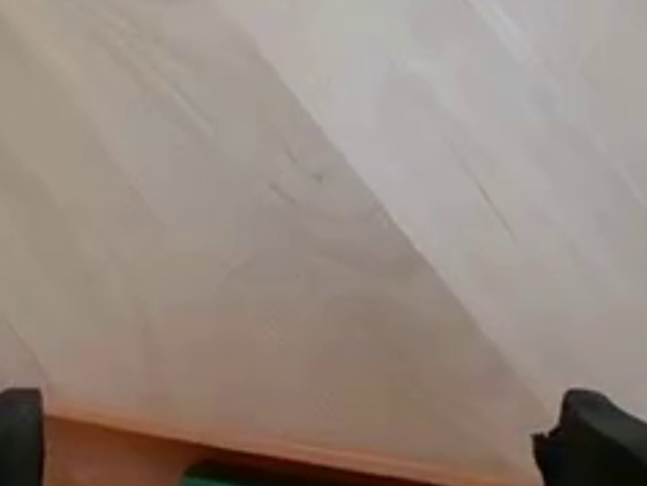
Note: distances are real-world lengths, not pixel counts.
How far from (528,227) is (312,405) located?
6.8cm

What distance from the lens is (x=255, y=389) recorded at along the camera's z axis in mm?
221

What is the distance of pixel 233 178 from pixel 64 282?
5.2cm

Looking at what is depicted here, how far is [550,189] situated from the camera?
22.1 cm

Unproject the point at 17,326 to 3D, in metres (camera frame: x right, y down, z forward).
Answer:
(-0.081, 0.022, 0.225)

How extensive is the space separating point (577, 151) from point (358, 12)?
63 mm

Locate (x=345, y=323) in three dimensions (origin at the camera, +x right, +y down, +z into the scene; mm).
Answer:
(5, 20, 221)

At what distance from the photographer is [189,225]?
224 millimetres

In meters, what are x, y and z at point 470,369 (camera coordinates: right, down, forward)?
(0.035, 0.031, 0.219)

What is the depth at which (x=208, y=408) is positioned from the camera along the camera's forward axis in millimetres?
221

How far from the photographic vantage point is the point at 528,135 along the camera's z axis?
22.2cm

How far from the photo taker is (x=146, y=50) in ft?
0.746

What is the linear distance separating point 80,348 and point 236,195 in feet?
0.186

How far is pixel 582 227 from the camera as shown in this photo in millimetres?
220

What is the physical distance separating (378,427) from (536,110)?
3.38 inches

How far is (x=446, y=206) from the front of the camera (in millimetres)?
221

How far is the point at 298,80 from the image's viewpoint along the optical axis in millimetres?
225

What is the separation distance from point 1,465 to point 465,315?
0.152m
